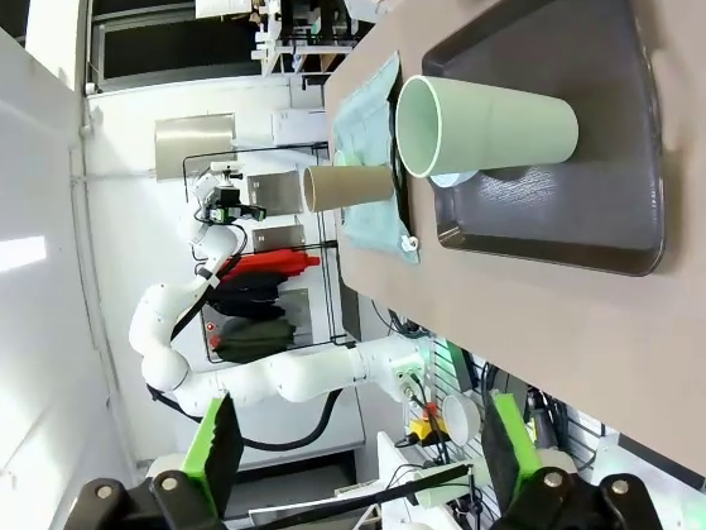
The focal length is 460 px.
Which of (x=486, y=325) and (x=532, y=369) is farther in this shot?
(x=486, y=325)

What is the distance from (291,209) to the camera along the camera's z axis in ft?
15.23

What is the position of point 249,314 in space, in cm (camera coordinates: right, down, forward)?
(-100.2, 47.2, 434.0)

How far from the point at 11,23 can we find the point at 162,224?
2.83 meters

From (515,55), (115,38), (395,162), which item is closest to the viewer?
(515,55)

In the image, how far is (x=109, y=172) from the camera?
13.869 ft

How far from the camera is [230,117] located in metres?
4.41

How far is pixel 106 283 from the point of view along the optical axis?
436.3 centimetres

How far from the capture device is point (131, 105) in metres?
4.18

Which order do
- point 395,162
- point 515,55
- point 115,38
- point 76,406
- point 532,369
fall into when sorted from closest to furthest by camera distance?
point 515,55 < point 532,369 < point 395,162 < point 76,406 < point 115,38

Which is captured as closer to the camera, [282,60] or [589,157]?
[589,157]

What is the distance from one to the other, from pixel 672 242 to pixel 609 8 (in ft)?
0.69

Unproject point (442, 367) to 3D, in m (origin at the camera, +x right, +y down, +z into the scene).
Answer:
(0.219, 0.248, 1.082)

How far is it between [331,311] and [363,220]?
12.503ft

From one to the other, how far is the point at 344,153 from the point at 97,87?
431.8 cm

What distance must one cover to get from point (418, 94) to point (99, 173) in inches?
186.48

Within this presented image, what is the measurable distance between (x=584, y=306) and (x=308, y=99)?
4.55 meters

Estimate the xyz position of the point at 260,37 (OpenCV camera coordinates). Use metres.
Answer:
(-0.688, -1.715, 3.119)

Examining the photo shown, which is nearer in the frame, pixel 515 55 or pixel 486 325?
pixel 515 55

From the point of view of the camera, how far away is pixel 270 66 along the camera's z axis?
319.0 cm

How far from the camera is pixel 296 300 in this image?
4.67 metres

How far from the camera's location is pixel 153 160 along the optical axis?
4.31 meters

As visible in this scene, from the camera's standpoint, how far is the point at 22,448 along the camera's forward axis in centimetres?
244.7
